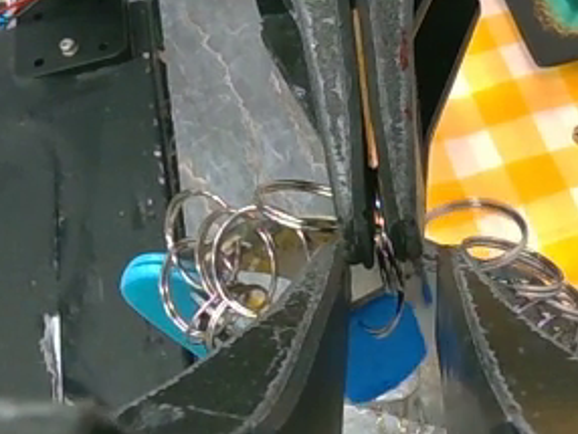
Query: farther from camera: pixel x=403, y=275 or pixel x=124, y=63?
Result: Pixel x=124, y=63.
Query: From where this photo was taken, how far away is pixel x=231, y=110? A rough figure will do.
Result: 47cm.
Query: Of the two, pixel x=479, y=372 and pixel x=162, y=217, which one is farther back?
Result: Pixel x=162, y=217.
Query: Distance of pixel x=263, y=67 from the lens? A rough figure will do.
Result: 48cm.
Query: dist pixel x=403, y=275 to pixel x=263, y=67? A rough figure will do.
Result: 35cm.
Query: Kindly provide the distance between pixel x=479, y=372 and pixel x=162, y=217. A rough figure will do.
Result: 36cm.
Query: I want to know how far pixel x=372, y=43 is from the camera. A rough figure will do.
Result: 13cm.
